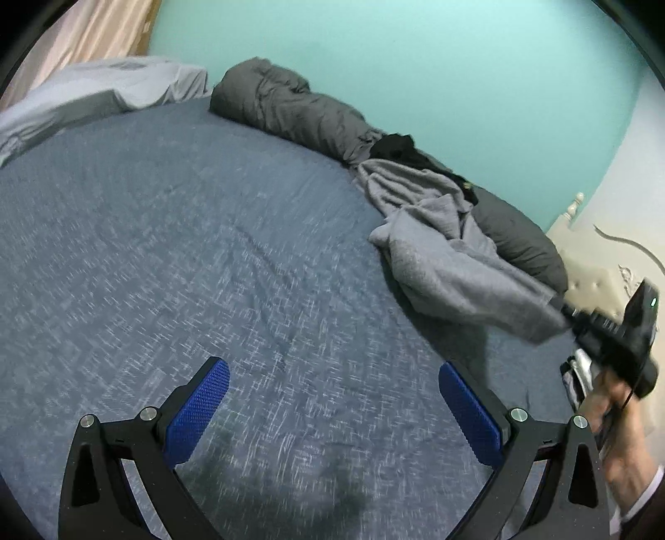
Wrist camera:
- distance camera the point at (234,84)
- That's 635 mm.
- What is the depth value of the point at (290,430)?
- I'd estimate 218 mm.
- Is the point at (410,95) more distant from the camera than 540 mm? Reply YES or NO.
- YES.
